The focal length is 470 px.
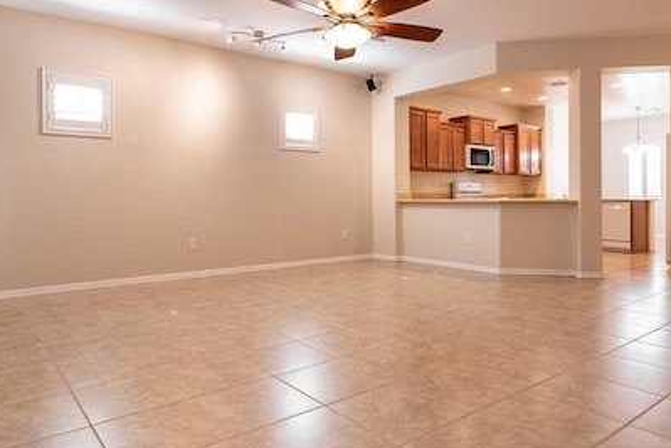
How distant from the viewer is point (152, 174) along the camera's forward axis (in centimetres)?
539

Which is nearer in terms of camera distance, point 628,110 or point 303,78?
point 303,78

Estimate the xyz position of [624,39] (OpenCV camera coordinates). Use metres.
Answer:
(3.41, -2.20, 5.63)

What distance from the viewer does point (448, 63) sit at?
21.0 feet

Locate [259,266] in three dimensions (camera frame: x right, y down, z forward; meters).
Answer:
(-1.03, 0.56, 6.35)

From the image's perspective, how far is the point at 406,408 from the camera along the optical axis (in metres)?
2.30

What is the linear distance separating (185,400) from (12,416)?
2.53 feet

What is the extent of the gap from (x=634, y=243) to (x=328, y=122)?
5.83 meters

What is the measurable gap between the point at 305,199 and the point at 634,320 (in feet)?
13.8

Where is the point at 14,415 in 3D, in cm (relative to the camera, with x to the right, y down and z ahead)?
(-149, 88, 217)

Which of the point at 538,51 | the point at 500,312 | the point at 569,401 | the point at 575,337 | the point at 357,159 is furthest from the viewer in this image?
the point at 357,159

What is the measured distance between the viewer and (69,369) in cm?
273

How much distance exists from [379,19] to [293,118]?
312cm

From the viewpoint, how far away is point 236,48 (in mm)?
5798

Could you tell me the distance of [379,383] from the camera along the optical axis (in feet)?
8.51

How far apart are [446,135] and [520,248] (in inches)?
104

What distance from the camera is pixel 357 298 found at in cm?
466

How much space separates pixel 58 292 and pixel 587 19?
625 centimetres

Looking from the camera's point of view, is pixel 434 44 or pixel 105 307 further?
pixel 434 44

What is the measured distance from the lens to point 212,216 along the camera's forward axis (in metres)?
5.91

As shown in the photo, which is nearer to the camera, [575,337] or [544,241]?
[575,337]

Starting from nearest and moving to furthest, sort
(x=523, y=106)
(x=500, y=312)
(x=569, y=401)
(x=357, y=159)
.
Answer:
(x=569, y=401) < (x=500, y=312) < (x=357, y=159) < (x=523, y=106)

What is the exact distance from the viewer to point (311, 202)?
6.89m
